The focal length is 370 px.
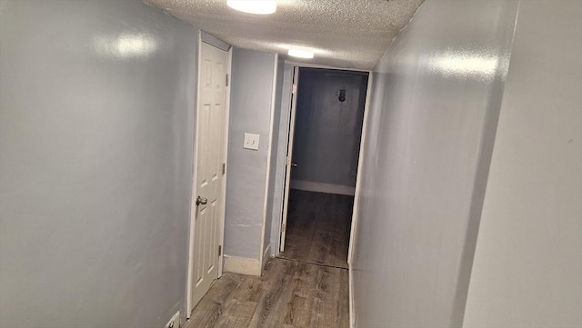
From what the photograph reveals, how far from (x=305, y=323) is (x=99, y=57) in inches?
94.8

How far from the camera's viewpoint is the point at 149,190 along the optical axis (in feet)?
6.62

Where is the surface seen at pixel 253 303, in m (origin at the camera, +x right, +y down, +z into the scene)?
(-0.32, 1.19, 3.20)

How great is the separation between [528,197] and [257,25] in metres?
1.80

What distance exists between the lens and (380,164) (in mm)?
1939

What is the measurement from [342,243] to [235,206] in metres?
1.69

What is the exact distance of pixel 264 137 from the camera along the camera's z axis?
351 cm

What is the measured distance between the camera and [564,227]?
1.64 feet

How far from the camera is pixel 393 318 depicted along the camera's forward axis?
43.4 inches

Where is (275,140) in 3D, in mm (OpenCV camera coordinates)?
(-160, -237, 3760)

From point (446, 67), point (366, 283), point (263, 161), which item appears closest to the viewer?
point (446, 67)

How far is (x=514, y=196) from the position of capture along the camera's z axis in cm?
50

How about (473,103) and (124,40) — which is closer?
(473,103)

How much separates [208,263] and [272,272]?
0.78 metres

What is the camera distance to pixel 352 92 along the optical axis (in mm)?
6410

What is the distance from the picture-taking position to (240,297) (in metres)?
3.27

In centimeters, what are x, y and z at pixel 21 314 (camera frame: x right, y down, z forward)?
(-88, 49, 122)

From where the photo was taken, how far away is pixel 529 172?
50 centimetres

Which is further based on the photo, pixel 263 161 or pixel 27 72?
pixel 263 161

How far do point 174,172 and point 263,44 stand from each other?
1.23 meters

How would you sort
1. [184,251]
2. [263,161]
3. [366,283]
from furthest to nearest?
[263,161], [184,251], [366,283]

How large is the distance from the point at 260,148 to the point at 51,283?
91.6 inches

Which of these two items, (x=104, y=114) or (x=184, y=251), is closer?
(x=104, y=114)
